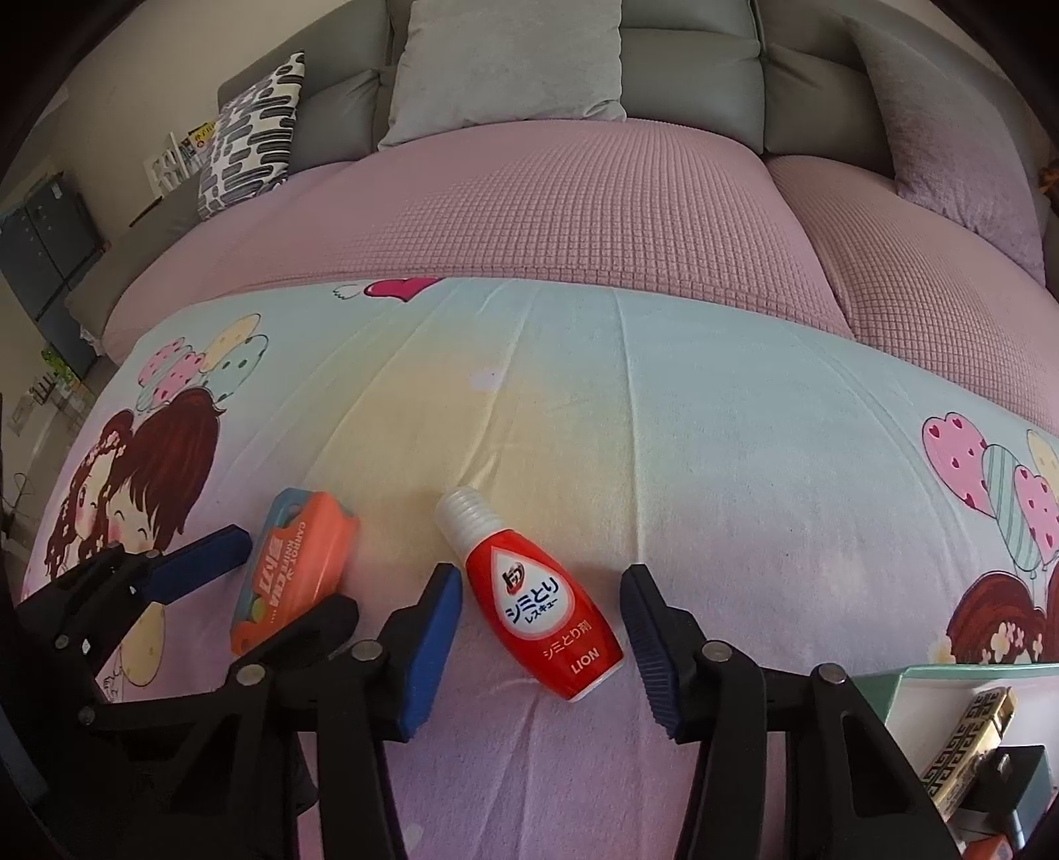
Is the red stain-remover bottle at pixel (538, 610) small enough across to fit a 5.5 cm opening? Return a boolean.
true
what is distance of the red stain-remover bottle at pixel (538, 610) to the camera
0.105 m
